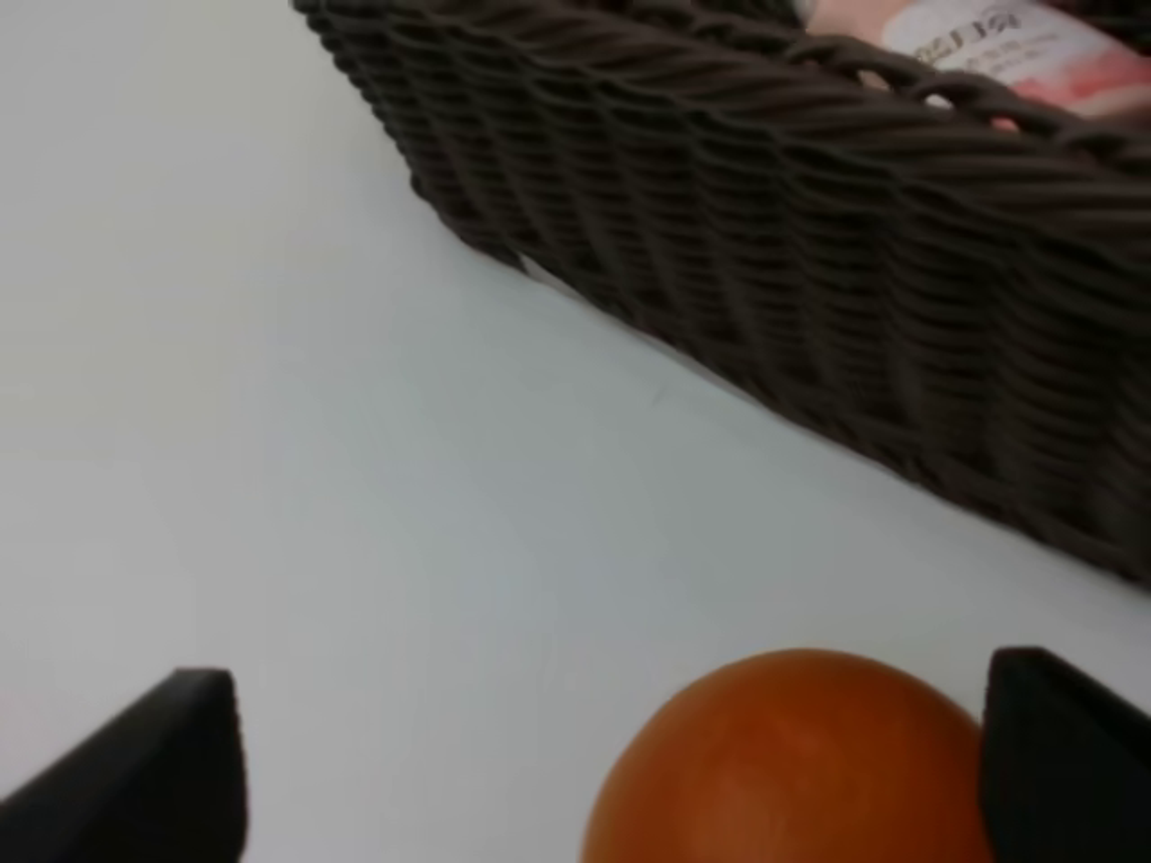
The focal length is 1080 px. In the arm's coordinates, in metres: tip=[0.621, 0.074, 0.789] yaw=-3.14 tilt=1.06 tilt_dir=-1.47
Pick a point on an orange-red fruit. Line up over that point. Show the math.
Orange-red fruit: at (794, 765)
Where the gripper would land: (650, 809)
Gap right in the picture ≈ 0.019 m
Gap up in the picture ≈ 0.003 m
Picture right, in the arm's axes = (cos(yaw), sin(yaw)) = (cos(-3.14), sin(-3.14)) = (-1.000, -0.002)
Picture up, in the arm's axes = (-sin(yaw), cos(yaw)) = (0.002, -1.000)
Move = gap right × picture right + gap up × picture up = 0.019 × (-1.000, -0.002) + 0.003 × (0.002, -1.000) = (-0.019, -0.003) m
New position = tip + move = (0.621, 0.074) + (-0.019, -0.003) = (0.602, 0.071) m
Length of the move = √((-0.019)² + (-0.003)²) = 0.019 m
Already lined up (within 0.02 m)? 0.019 < 0.02, so yes
